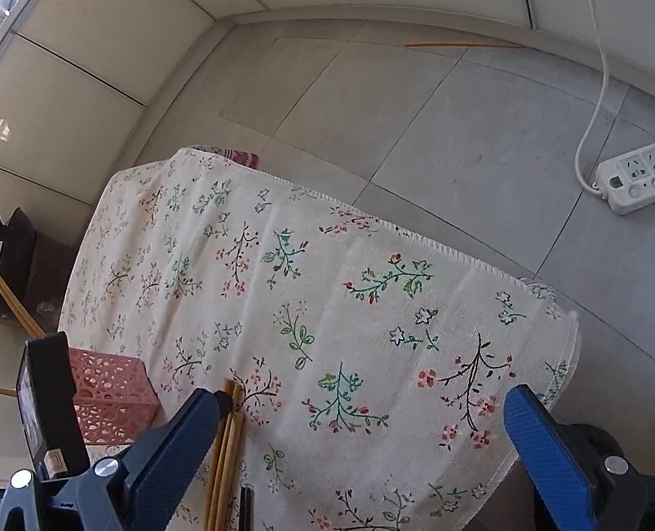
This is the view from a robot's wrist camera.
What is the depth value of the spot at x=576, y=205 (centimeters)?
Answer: About 37.5 cm
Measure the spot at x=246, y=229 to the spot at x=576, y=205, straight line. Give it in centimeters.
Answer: About 39.9 cm
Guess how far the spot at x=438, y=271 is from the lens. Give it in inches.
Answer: About 7.7 in
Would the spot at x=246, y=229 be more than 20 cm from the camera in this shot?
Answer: Yes
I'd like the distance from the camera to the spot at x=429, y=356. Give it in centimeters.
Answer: About 17.9 cm
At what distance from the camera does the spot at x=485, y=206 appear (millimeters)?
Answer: About 445 mm
